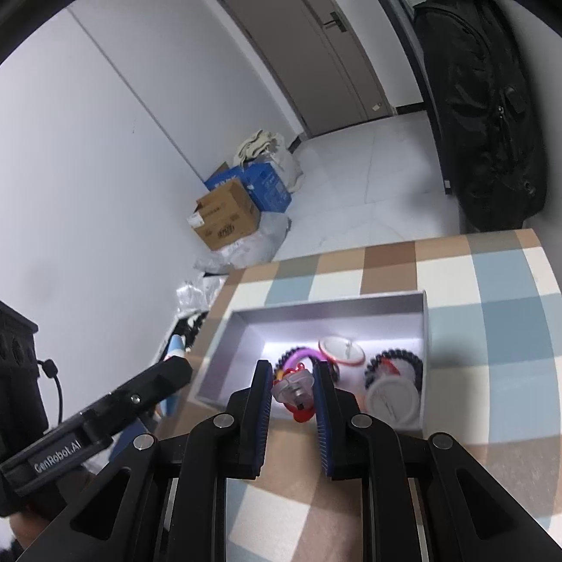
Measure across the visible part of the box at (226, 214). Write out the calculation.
Physical size ≈ 29.3 cm
Opposite edges: (197, 234), (251, 199)
Apparent size = √((251 - 197)² + (234 - 199)²) = 64 px
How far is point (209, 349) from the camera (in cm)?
34.1
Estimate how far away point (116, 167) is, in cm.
84.8
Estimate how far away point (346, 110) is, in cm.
192.2
